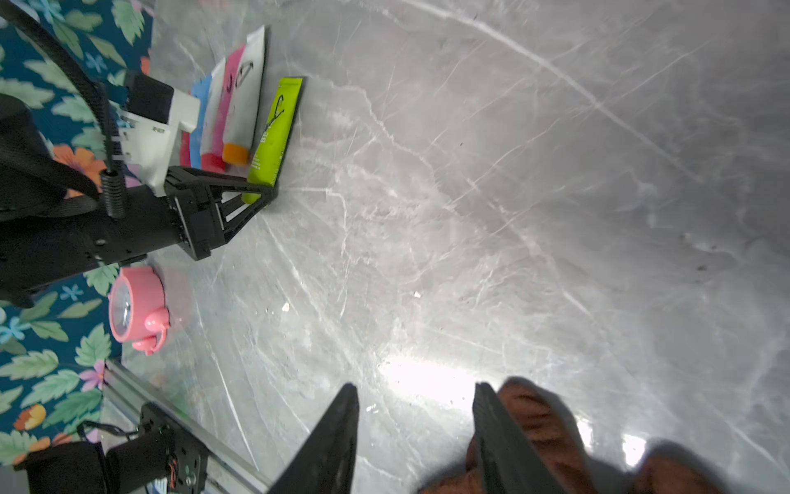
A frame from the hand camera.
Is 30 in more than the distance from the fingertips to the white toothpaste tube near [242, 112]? yep
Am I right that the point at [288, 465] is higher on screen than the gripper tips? nope
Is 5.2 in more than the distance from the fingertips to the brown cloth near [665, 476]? nope
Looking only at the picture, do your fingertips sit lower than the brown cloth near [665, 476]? nope
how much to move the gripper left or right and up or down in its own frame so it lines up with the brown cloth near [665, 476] 5.8 in to the right, 3.7 in down
